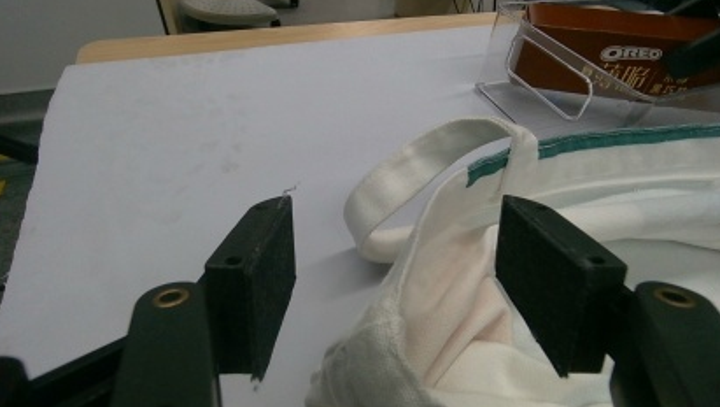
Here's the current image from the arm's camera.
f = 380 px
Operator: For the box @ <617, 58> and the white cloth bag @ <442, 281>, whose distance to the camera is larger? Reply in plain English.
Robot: Comparing the box @ <617, 58> with the white cloth bag @ <442, 281>, the object at greater depth is the box.
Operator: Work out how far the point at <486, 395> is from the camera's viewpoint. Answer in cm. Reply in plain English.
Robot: The point at <486, 395> appears at a camera distance of 14.4 cm.
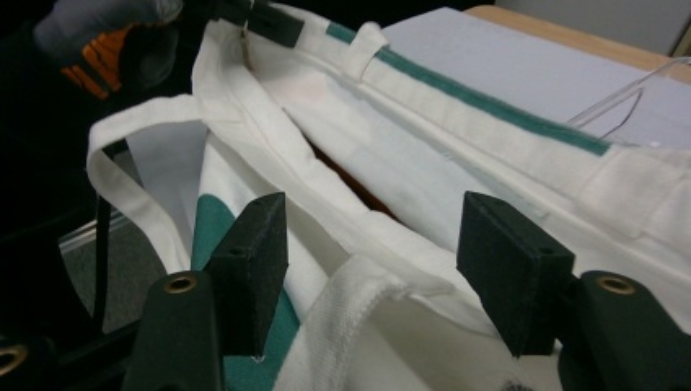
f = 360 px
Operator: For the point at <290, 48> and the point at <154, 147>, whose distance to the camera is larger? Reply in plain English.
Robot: Comparing the point at <290, 48> with the point at <154, 147>, the object at greater depth is the point at <154, 147>.
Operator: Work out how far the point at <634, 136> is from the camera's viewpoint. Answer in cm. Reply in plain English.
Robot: The point at <634, 136> appears at a camera distance of 30.5 cm.
